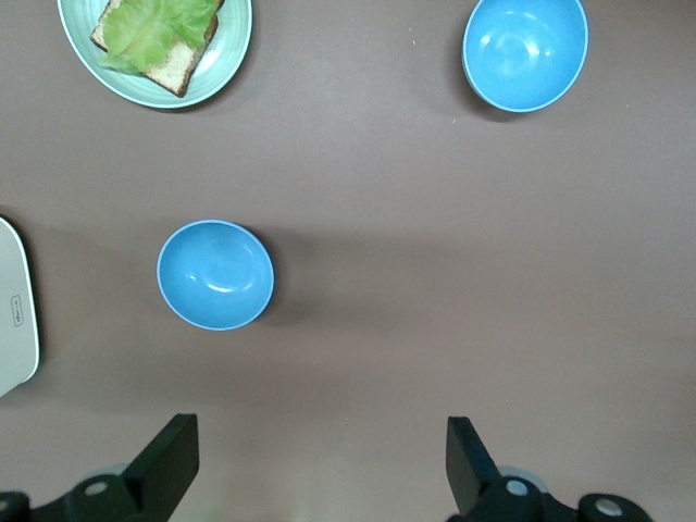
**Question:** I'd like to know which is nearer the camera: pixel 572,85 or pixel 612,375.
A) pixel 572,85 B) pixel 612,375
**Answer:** A

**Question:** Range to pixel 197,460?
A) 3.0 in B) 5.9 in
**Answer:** B

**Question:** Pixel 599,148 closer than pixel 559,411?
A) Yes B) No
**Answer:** A

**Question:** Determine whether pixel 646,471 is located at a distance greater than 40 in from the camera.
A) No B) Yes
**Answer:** A

